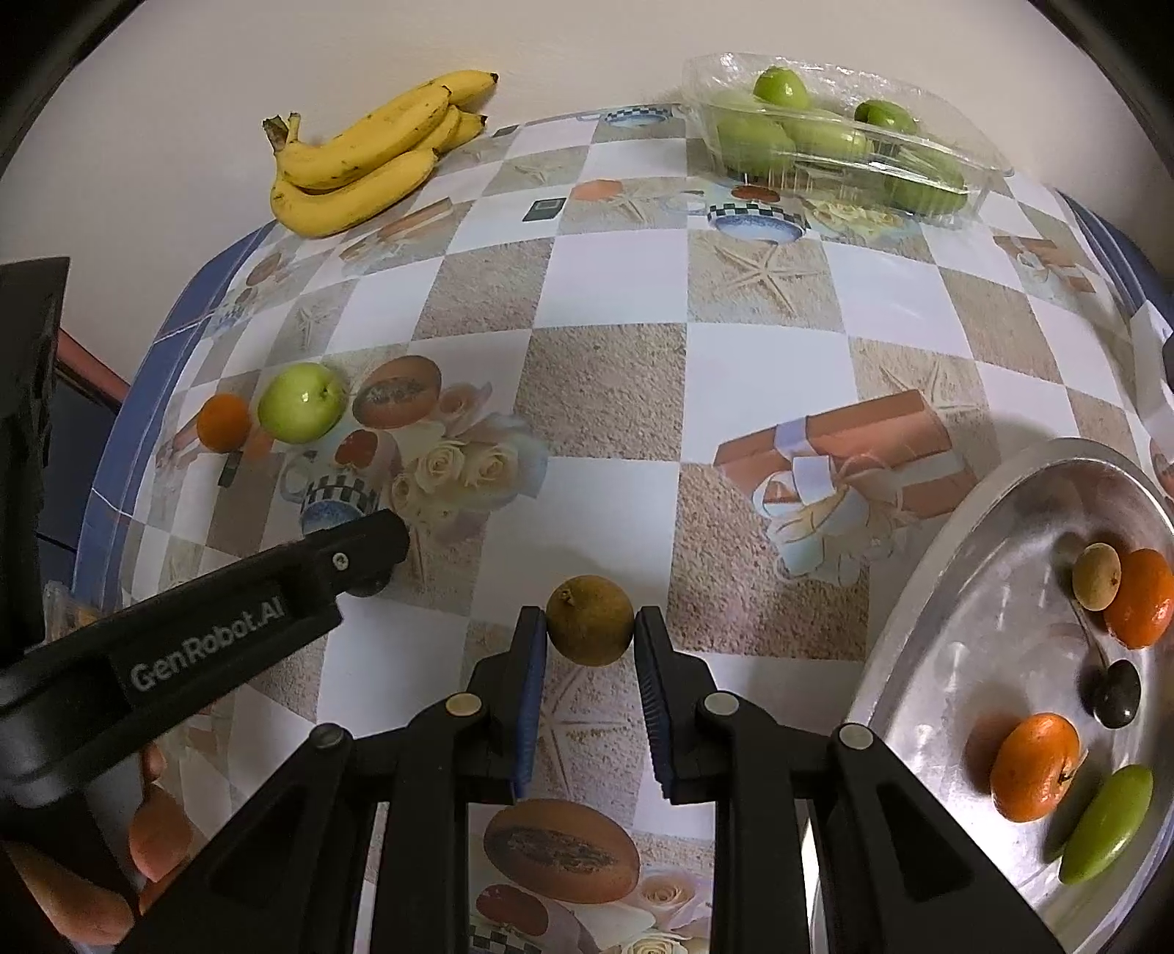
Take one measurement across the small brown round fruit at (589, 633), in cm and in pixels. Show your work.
Physical span ≈ 2.6 cm
Edges: (589, 574), (589, 665)
Span in pixels = 665 - 574 = 91 px
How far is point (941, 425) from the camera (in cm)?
13.2
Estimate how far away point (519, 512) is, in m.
0.16
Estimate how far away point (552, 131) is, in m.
0.27
